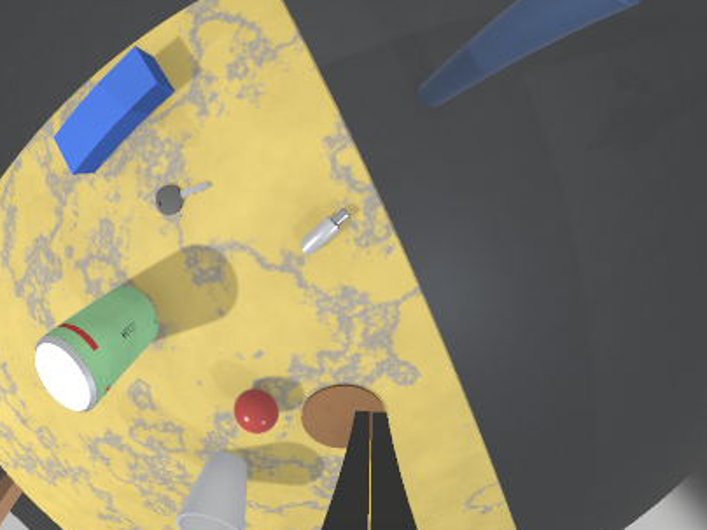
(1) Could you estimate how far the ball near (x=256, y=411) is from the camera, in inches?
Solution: 11.1 inches
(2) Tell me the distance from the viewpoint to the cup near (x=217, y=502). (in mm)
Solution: 262 millimetres
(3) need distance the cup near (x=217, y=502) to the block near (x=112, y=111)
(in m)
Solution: 0.369 metres
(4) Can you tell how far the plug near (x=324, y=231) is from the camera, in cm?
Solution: 27.0 centimetres
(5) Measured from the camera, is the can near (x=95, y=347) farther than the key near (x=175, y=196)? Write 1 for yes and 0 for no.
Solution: 0
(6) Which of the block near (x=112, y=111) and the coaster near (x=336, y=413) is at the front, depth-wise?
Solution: the block
